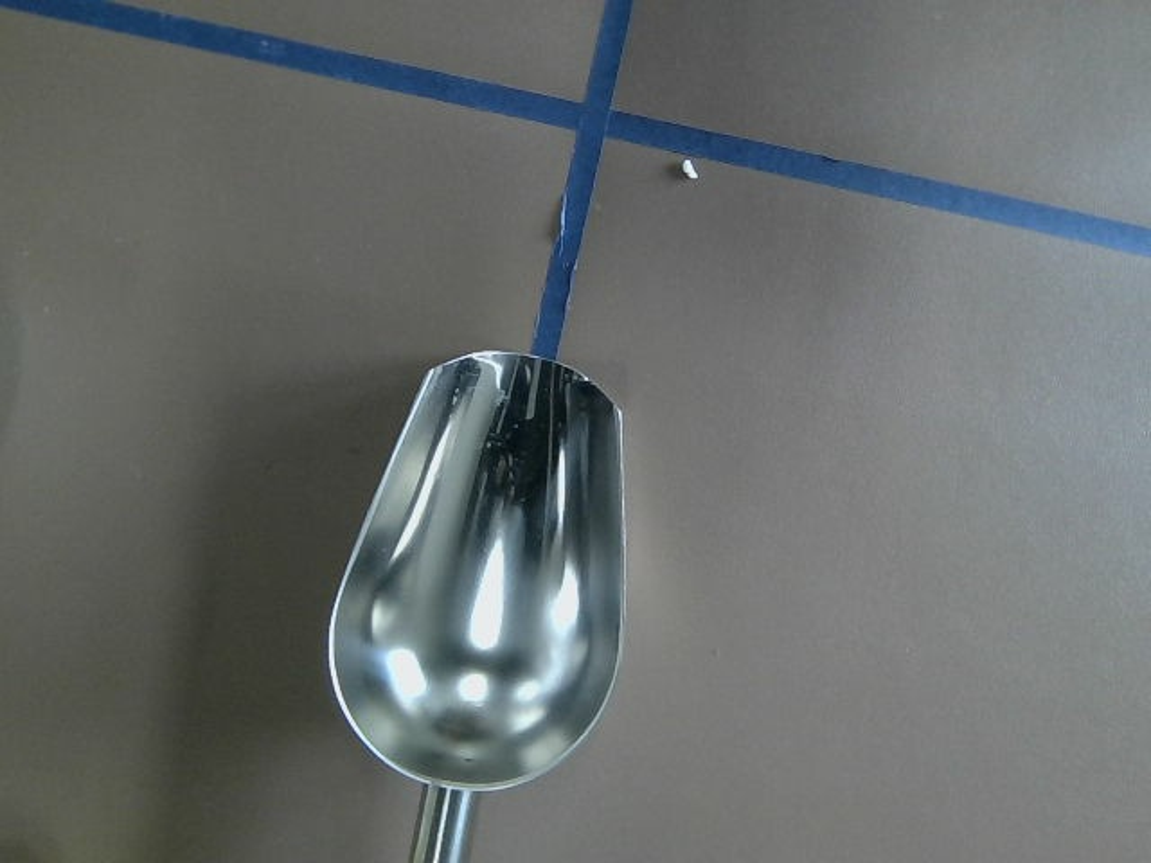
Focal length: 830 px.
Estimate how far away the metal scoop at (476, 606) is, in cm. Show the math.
Physical size ≈ 14.9 cm
Opposite edges: (476, 355), (476, 790)
Size in pixels = 790 - 355 = 435 px
Distance from the camera = focal length · physical size / size in pixels = 830 · 14.9 / 435 = 28.4 cm
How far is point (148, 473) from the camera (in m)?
0.316
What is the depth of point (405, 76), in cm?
30.6
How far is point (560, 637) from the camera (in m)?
0.294
